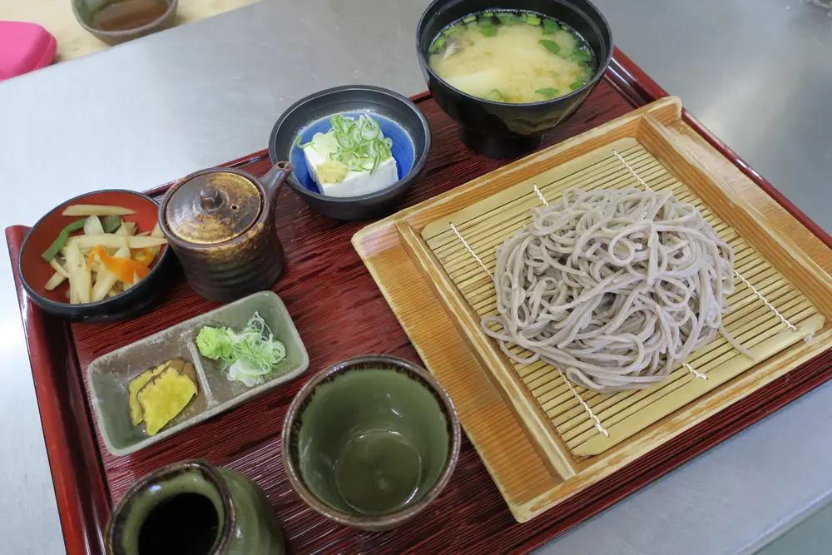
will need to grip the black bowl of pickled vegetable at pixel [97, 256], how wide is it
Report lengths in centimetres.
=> ~9.2 centimetres
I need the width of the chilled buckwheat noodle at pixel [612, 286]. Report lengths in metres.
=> ~0.150 metres
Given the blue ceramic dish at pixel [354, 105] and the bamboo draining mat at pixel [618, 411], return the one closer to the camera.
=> The bamboo draining mat
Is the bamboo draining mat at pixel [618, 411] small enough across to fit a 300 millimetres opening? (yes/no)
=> Yes
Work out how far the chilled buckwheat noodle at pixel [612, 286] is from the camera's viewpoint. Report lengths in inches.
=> ~17.7 inches
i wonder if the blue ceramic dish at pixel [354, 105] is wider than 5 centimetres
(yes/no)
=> Yes
